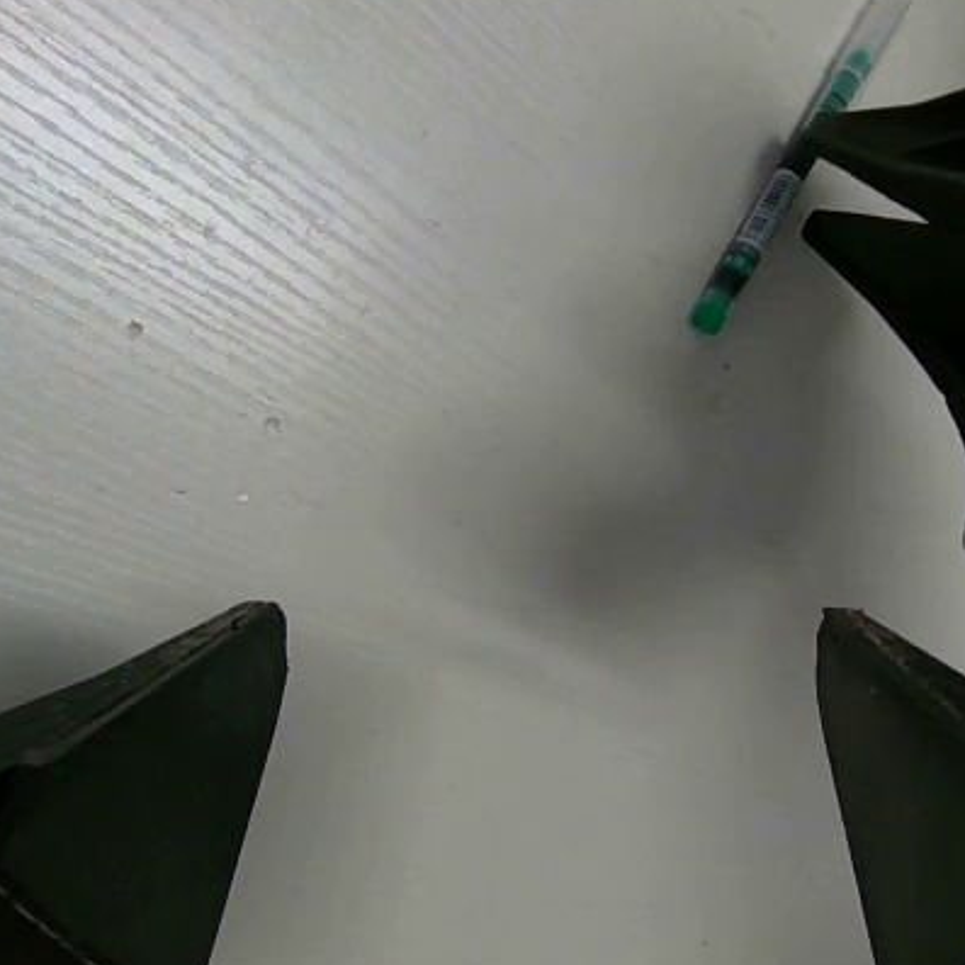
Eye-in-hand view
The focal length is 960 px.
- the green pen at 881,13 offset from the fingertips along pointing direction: 25.8 centimeters
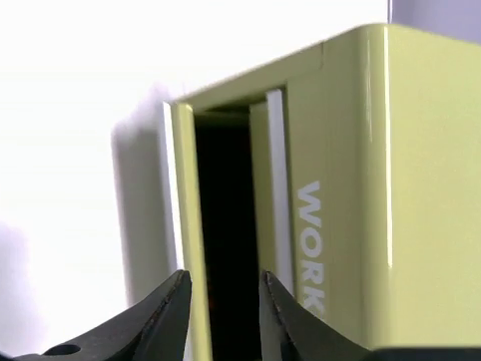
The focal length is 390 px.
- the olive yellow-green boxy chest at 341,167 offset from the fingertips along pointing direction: 7.3 centimeters
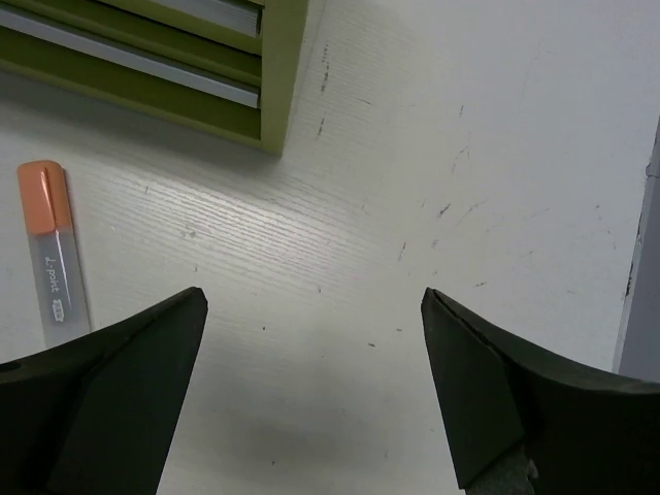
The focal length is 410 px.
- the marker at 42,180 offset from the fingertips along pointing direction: 9.9 centimeters
